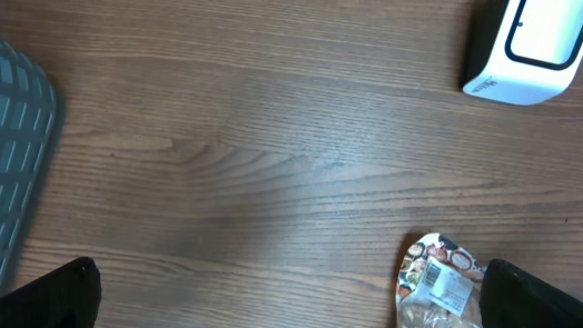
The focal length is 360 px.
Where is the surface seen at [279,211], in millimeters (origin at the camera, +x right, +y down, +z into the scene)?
(-13, 52, 398)

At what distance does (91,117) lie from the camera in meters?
0.389

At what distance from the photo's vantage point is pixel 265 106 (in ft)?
1.311

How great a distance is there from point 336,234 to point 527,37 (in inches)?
10.72

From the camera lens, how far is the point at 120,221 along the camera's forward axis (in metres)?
0.388

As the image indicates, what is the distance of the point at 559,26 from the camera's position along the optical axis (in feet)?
1.113

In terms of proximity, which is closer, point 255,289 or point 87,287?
point 87,287

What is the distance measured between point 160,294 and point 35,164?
182mm

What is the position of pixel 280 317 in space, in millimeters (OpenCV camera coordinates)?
(-12, 166, 395)

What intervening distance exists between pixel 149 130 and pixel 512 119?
0.410 meters

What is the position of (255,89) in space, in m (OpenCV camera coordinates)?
(-0.041, -0.083, 0.399)

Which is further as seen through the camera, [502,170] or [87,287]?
[502,170]

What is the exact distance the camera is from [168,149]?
39.3 centimetres

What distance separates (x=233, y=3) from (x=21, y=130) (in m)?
0.245

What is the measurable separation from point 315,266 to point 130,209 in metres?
0.210

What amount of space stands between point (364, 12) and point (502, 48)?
0.489 feet

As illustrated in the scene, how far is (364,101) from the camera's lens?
0.406m

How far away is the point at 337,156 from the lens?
40.3 centimetres

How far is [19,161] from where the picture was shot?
1.023ft

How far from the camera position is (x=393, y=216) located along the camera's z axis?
0.405 m
